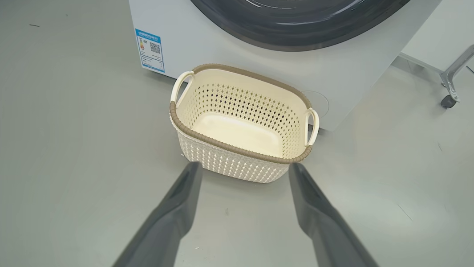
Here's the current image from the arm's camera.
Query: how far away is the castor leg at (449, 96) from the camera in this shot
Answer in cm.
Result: Maybe 96 centimetres.
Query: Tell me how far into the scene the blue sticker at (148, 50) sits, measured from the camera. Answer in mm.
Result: It's about 558 millimetres away.
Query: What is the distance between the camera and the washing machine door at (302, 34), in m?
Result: It's roughly 0.40 metres from the lens.
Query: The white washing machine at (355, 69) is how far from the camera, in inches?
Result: The camera is 19 inches from the white washing machine at (355, 69).
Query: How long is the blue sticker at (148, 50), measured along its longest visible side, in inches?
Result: Estimated 4 inches.
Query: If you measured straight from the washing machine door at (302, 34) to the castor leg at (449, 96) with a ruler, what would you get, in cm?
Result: About 99 centimetres apart.
